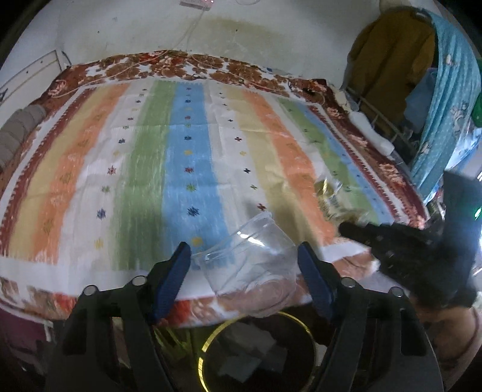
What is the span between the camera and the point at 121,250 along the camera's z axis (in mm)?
250

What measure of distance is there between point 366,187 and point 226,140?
526 millimetres

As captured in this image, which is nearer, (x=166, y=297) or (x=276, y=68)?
(x=166, y=297)

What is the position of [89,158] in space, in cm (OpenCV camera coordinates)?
(-38.1, -10.0, 32.9)

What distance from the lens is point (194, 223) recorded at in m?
0.325

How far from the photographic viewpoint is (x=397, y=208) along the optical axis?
55.4 centimetres

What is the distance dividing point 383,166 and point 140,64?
1388mm

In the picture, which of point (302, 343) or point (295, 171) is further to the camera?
point (295, 171)

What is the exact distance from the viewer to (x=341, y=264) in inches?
14.13

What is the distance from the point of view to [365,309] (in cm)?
5.3

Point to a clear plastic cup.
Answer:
[250, 265]

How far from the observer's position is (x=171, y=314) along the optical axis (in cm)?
23.1

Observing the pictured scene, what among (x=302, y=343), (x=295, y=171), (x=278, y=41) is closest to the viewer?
(x=302, y=343)

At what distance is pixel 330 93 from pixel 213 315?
139.6 cm

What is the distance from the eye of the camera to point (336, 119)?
0.951 meters

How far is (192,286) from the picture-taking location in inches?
10.16

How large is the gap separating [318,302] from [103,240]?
330mm

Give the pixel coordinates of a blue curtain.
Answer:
(446,100)

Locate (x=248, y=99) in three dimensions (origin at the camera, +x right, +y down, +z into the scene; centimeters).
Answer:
(2.3, -43.8, 73.1)
